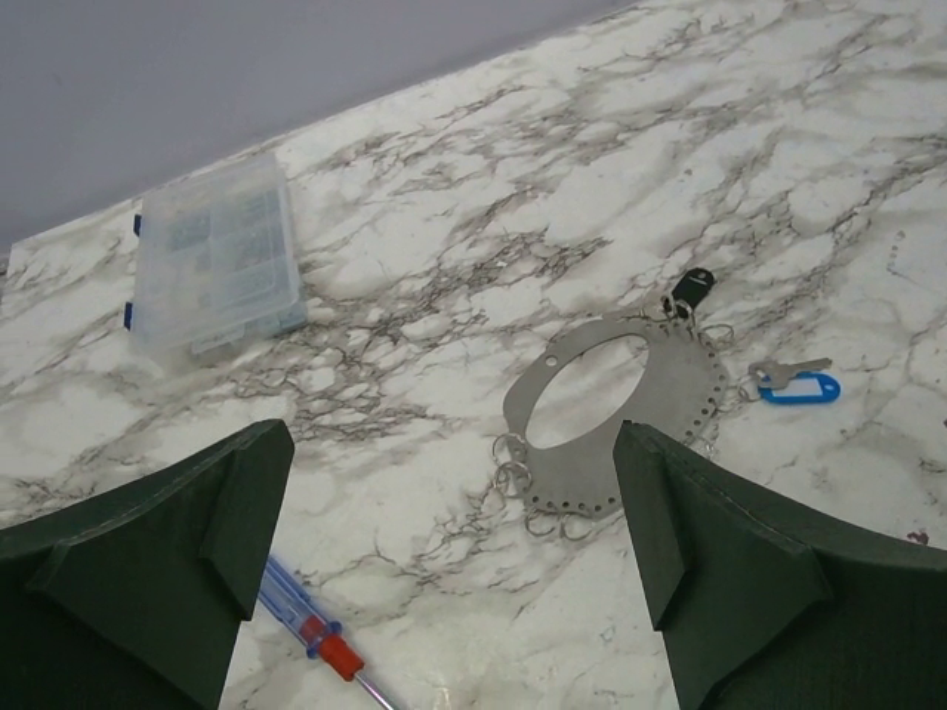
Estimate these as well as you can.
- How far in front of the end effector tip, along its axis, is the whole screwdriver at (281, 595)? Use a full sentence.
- In the gripper's forward direction, the gap from the tips to the whole screwdriver at (281, 595) measures 32 millimetres.
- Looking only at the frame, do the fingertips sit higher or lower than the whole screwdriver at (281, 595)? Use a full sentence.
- In the frame, the fingertips appear higher than the whole screwdriver at (281, 595).
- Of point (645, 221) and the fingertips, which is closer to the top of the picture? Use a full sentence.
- Point (645, 221) is nearer the top of the picture than the fingertips.
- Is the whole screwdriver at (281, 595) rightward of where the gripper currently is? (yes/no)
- no
